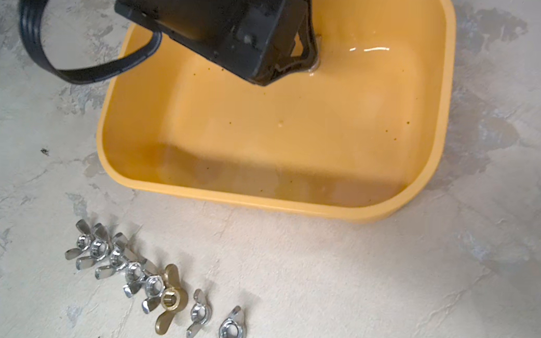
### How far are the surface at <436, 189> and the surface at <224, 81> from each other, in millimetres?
Looks like 209 mm.

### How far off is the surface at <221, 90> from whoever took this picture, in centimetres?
I'd say 34.1 cm.

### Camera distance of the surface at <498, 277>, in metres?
Somewhere near 0.219 m.

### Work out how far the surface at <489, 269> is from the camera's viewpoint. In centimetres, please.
It's 22.2 cm away.

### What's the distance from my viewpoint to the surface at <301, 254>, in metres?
Roughly 0.266 m from the viewpoint.

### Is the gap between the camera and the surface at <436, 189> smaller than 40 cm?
Yes.

